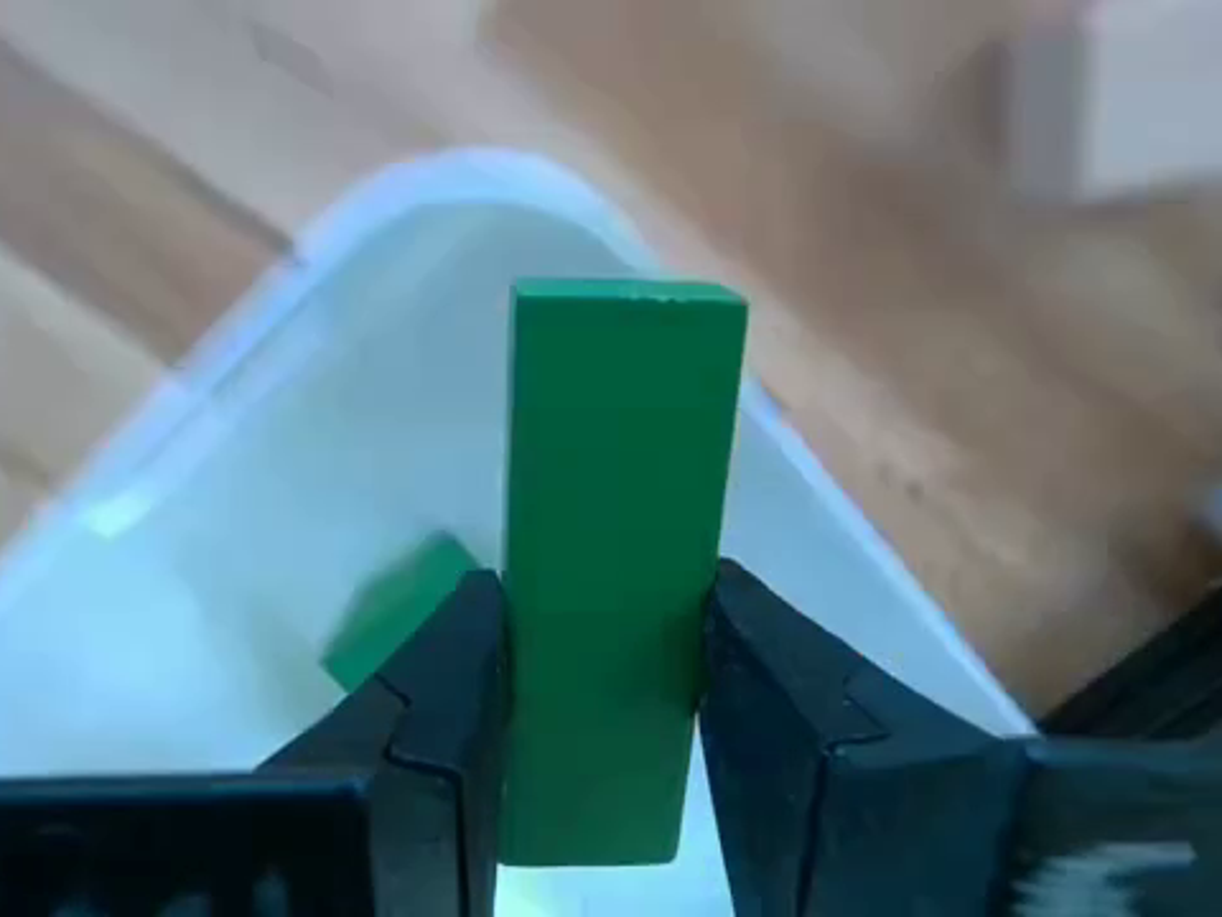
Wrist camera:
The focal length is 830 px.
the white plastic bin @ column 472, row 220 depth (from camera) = 17.6 cm
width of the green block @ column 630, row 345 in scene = 2.3 cm
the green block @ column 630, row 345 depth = 8.4 cm
